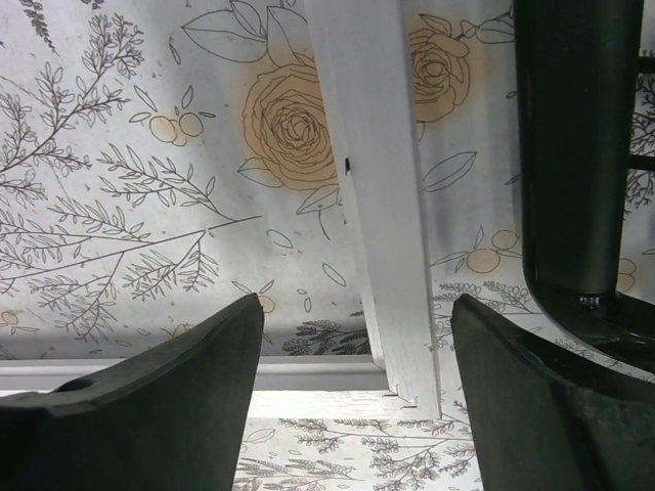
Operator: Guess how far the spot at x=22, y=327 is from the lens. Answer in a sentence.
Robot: The image puts the spot at x=22, y=327 at a depth of 22 cm.
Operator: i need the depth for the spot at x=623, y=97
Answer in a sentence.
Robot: The spot at x=623, y=97 is at a depth of 10 cm.
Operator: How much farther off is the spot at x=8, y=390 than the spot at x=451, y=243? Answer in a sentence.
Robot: Measured from the camera, the spot at x=8, y=390 sits behind the spot at x=451, y=243 by 5 cm.
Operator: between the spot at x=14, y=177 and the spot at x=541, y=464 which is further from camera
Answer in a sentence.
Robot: Measured from the camera, the farther of the spot at x=14, y=177 and the spot at x=541, y=464 is the spot at x=14, y=177.
